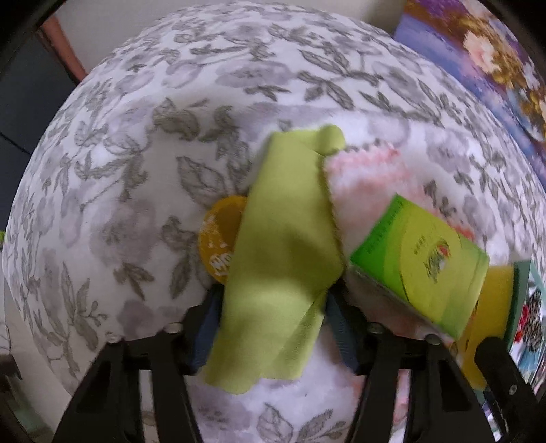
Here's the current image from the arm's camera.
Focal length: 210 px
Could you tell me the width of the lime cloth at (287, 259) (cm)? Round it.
6 cm

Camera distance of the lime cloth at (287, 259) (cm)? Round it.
10 cm

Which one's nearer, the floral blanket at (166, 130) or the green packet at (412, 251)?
The green packet

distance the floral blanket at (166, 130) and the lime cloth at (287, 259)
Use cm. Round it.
14 cm

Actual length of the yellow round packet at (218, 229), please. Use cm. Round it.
4 cm

